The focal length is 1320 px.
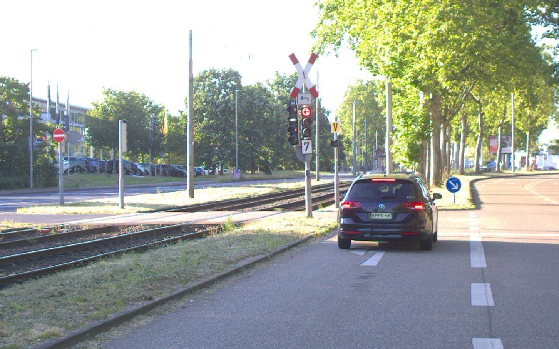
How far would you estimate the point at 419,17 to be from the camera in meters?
59.5

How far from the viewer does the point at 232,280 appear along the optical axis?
17.8 metres

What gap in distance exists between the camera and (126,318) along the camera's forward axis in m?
12.7

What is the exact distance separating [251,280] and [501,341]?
674 cm

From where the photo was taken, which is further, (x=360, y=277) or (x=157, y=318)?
(x=360, y=277)

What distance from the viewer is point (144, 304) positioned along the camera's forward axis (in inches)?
544

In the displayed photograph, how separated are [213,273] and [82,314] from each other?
527 centimetres

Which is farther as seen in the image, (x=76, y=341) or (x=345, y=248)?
(x=345, y=248)

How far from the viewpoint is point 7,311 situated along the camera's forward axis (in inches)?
494

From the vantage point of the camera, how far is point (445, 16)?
5398cm

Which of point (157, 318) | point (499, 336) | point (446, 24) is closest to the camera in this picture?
point (499, 336)

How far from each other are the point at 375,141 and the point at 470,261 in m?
25.7

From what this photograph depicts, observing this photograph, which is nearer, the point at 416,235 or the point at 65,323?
the point at 65,323

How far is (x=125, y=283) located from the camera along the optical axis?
15.6 metres

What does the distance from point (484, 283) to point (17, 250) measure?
11.1 m

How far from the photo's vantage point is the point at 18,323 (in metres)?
11.7

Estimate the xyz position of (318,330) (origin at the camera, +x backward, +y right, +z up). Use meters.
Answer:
(-12.58, 0.37, -1.48)

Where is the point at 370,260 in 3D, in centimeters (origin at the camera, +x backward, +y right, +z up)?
(-2245, 155, -145)

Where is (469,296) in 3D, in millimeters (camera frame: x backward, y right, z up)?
(-16209, 2326, -1484)

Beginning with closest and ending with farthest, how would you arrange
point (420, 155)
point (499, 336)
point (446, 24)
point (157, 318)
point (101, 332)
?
point (101, 332), point (499, 336), point (157, 318), point (446, 24), point (420, 155)

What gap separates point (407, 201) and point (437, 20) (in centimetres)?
3064

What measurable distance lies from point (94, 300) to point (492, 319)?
4087 millimetres

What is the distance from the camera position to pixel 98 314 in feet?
41.3
